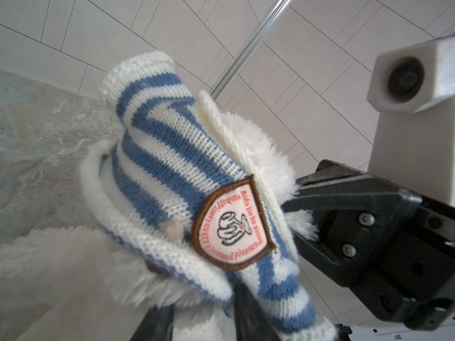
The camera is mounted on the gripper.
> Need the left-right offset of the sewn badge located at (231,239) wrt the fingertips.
Right by 1.2 centimetres.
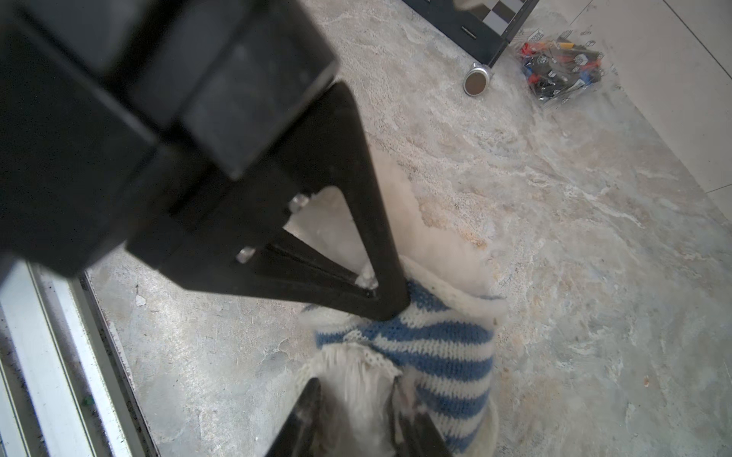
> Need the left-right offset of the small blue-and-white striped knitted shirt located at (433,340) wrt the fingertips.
Right by 3.4 centimetres.
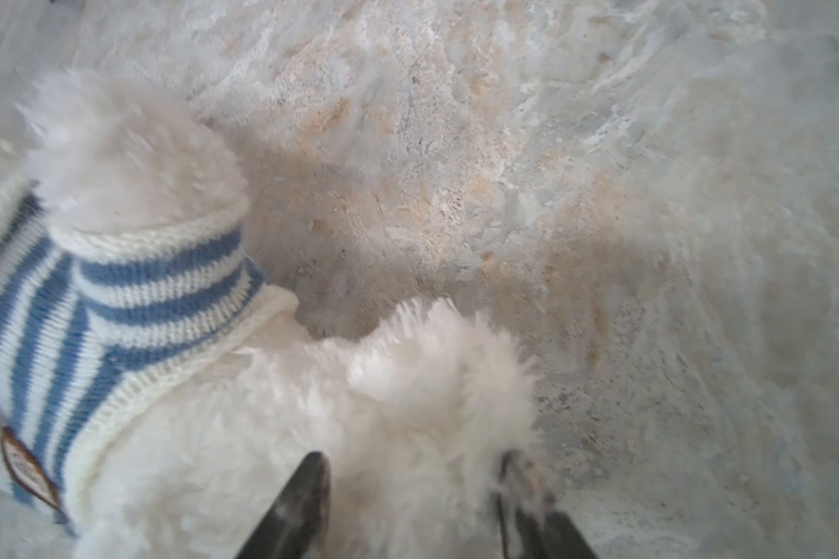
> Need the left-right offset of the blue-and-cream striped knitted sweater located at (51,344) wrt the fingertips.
Left by 11.3 centimetres.
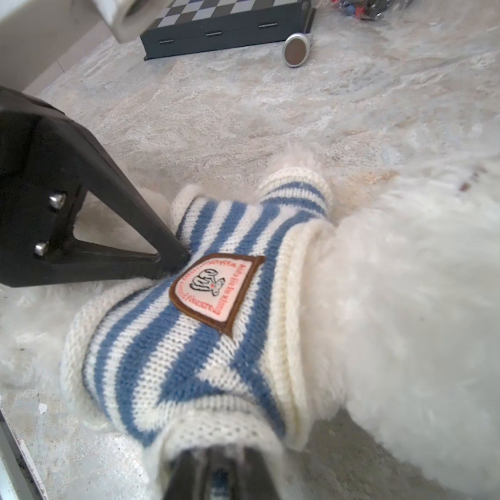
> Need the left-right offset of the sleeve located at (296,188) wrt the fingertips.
Right by 4.9 centimetres.
